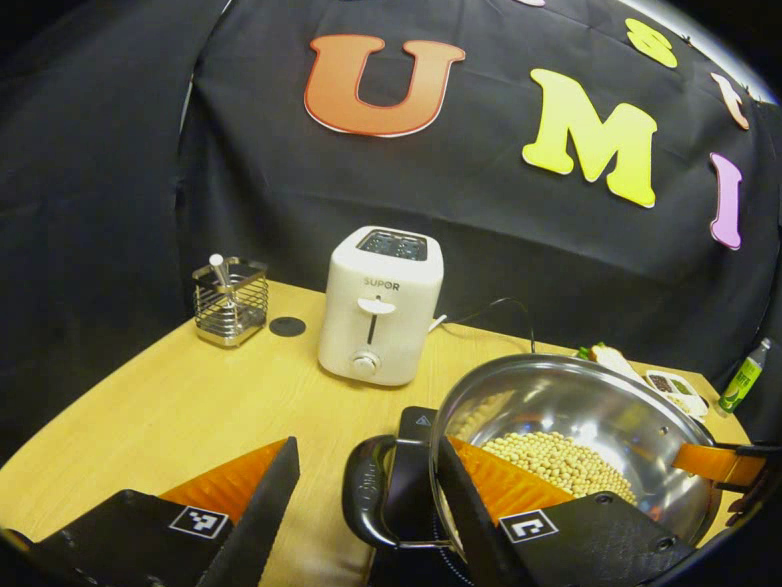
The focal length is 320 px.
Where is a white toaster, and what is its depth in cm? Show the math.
Position in the image: (386, 262)
Edge pixels: (326, 294), (433, 316)
Size in the image = √((433 − 326)² + (316 − 294)²) = 109 px
True size ≈ 11.2 cm
Depth = focal length × true size / size in the image = 320 × 11.2 / 109 = 32.9 cm
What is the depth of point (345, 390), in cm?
34.9
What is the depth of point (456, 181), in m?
0.56
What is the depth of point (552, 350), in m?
0.55
